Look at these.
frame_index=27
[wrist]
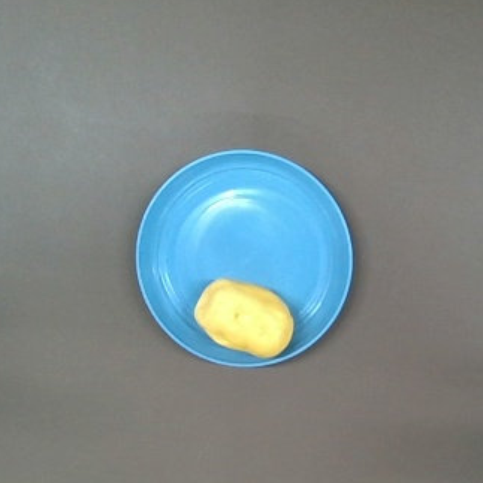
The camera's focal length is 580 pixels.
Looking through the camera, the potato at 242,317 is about 50.7 centimetres away.
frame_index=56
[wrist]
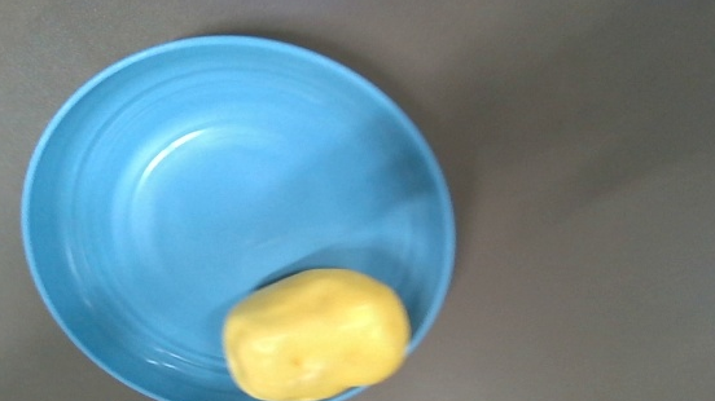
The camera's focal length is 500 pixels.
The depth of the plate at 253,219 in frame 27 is 54.3 centimetres.
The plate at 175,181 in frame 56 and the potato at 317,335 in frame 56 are 10.0 centimetres apart.
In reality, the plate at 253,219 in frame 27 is 19.9 centimetres wide.
